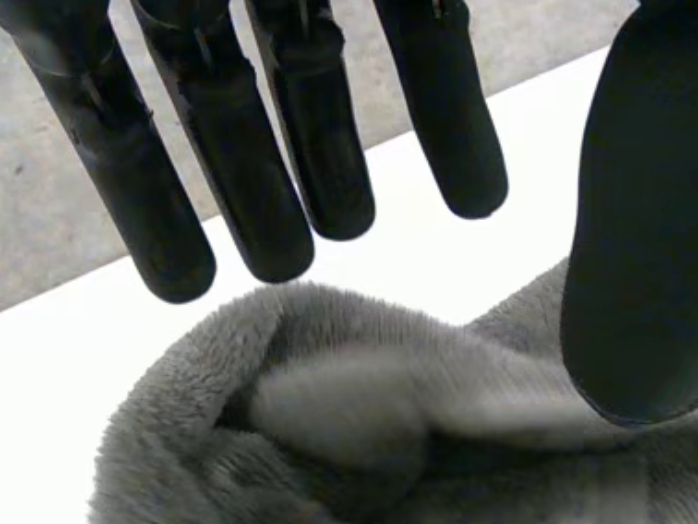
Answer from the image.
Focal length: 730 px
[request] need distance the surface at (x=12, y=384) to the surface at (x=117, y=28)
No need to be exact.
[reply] about 292 millimetres
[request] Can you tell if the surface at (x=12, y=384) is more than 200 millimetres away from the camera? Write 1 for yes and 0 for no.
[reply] 1
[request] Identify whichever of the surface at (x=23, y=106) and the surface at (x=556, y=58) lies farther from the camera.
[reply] the surface at (x=556, y=58)
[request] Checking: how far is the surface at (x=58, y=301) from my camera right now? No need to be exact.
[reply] about 616 millimetres
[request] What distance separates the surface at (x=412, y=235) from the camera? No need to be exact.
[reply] about 554 millimetres
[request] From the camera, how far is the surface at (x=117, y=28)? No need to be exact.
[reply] about 609 millimetres
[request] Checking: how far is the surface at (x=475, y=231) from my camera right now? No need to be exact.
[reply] about 541 millimetres
